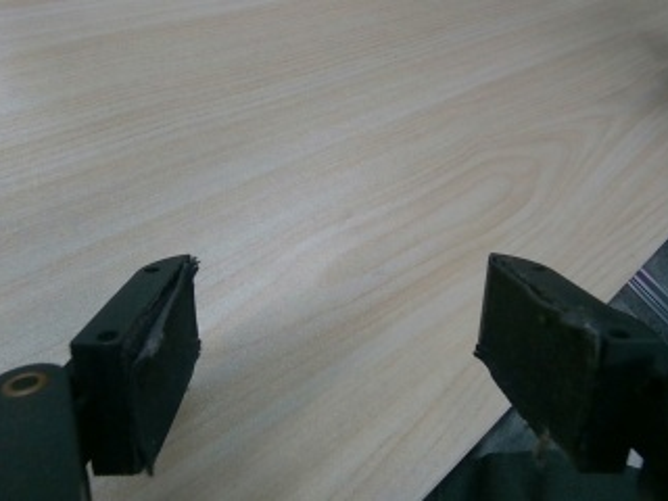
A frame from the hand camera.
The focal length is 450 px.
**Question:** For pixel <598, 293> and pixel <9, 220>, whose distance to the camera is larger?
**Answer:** pixel <598, 293>

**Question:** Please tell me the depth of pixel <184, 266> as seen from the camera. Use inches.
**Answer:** 3.5 in

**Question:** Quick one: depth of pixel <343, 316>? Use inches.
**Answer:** 5.6 in

